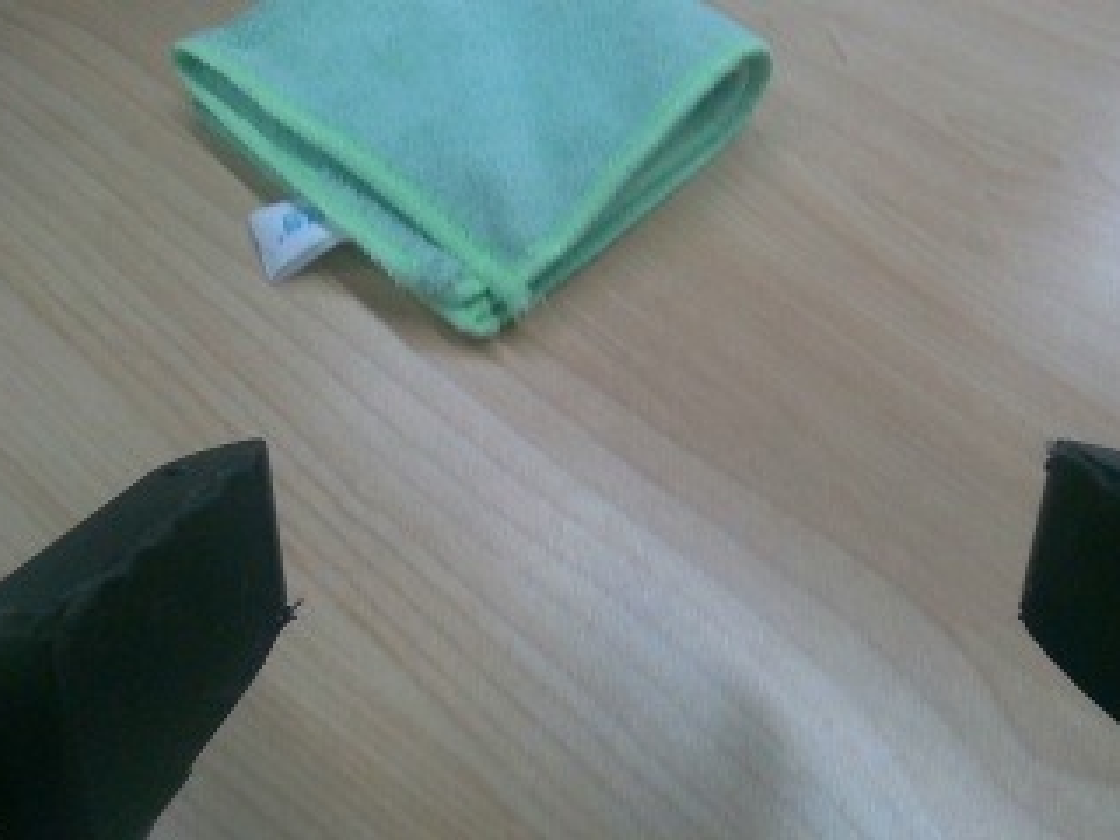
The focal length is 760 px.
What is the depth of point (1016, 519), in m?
0.172
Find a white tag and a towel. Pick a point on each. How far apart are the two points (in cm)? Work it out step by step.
White tag: pixel (292, 232), depth: about 19.2 cm
Towel: pixel (484, 131), depth: about 19.4 cm
Gap in the image plane: about 5.5 cm
Depth gap = 19.4 - 19.2 = 0.2 cm
Distance = sqrt(gap in the image plane^2 + depth gap^2) = sqrt(5.5^2 + 0.2^2) = 5.5 cm
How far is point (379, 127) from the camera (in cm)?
19.4
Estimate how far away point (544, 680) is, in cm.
15.2
